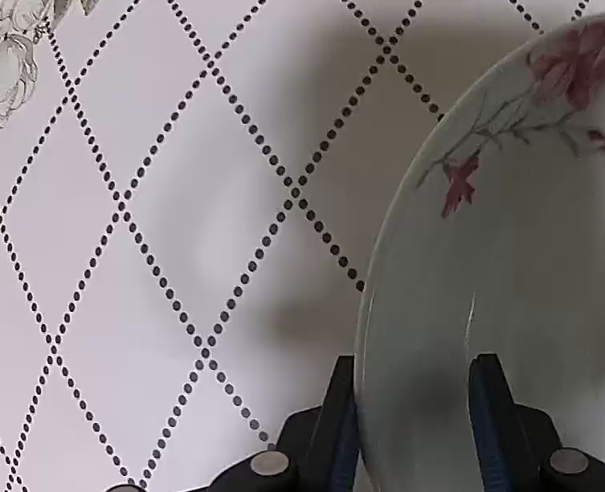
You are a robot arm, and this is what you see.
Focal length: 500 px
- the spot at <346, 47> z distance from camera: 16.8 cm.
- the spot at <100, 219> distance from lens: 17.5 cm.
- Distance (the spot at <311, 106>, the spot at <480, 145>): 7.1 cm.
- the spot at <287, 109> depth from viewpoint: 16.8 cm.
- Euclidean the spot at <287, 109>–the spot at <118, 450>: 13.8 cm.
